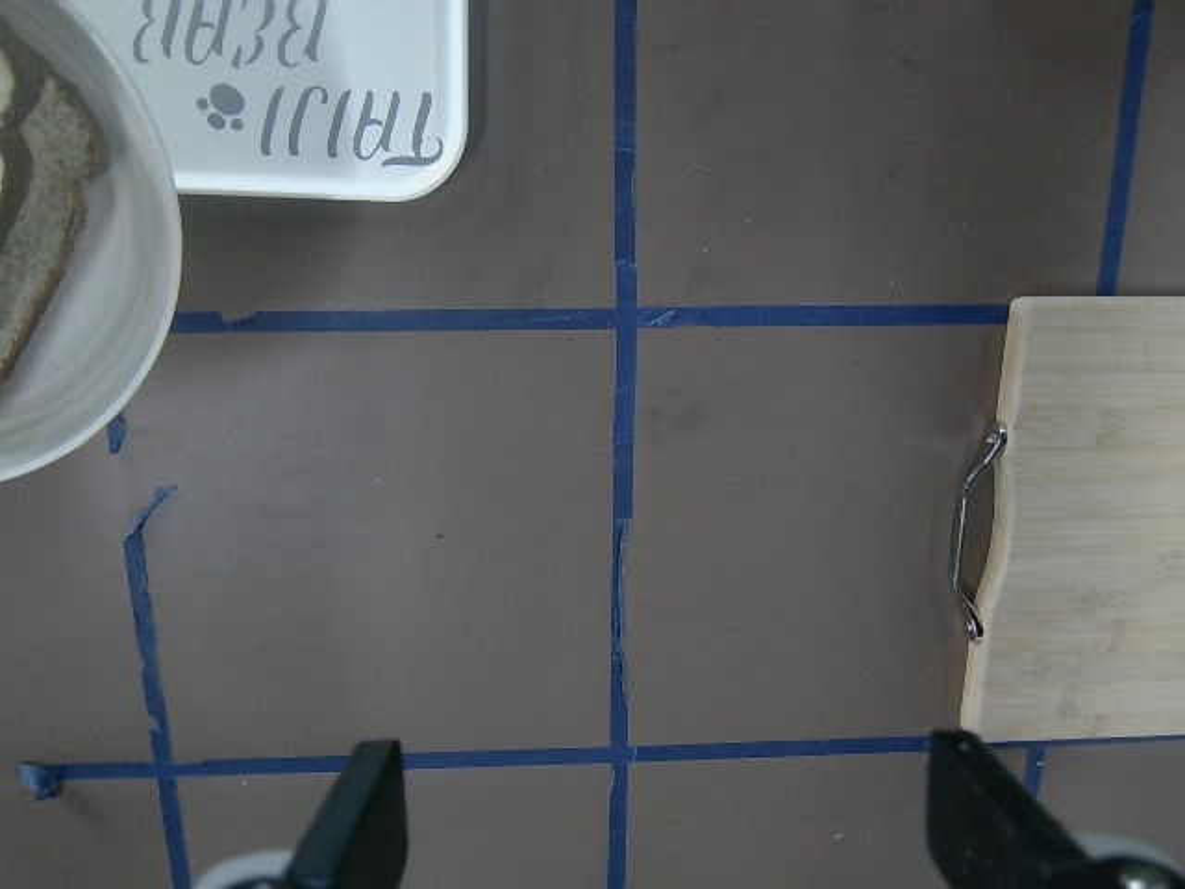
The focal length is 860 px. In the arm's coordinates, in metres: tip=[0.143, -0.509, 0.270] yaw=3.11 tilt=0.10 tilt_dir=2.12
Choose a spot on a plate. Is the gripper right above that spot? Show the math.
Plate: at (93, 350)
Spot straight below the gripper: (591, 455)
Gap right in the picture ≈ -0.208 m
Gap up in the picture ≈ 0.062 m
Picture right, in the arm's axes = (cos(yaw), sin(yaw)) = (cos(3.11), sin(3.11)) = (-1.000, 0.032)
Picture up, in the arm's axes = (-sin(yaw), cos(yaw)) = (-0.032, -1.000)
Move = gap right × picture right + gap up × picture up = -0.208 × (-1.000, 0.032) + 0.062 × (-0.032, -1.000) = (0.206, -0.069) m
Target = tip + move = (0.143, -0.509) + (0.206, -0.069) = (0.349, -0.578) m
Length of the move = √(0.206² + (-0.069)²) = 0.217 m
Lined up (within 0.02 m)? 0.217 ≥ 0.02, so no
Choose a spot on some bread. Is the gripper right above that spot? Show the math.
Bread: at (50, 137)
Spot straight below the gripper: (591, 455)
Gap right in the picture ≈ -0.209 m
Gap up in the picture ≈ 0.145 m
Picture right, in the arm's axes = (cos(yaw), sin(yaw)) = (cos(3.11), sin(3.11)) = (-1.000, 0.032)
Picture up, in the arm's axes = (-sin(yaw), cos(yaw)) = (-0.032, -1.000)
Move = gap right × picture right + gap up × picture up = -0.209 × (-1.000, 0.032) + 0.145 × (-0.032, -1.000) = (0.204, -0.152) m
Target = tip + move = (0.143, -0.509) + (0.204, -0.152) = (0.347, -0.661) m
Length of the move = √(0.204² + (-0.152)²) = 0.254 m
Lined up (within 0.02 m)? 0.254 ≥ 0.02, so no
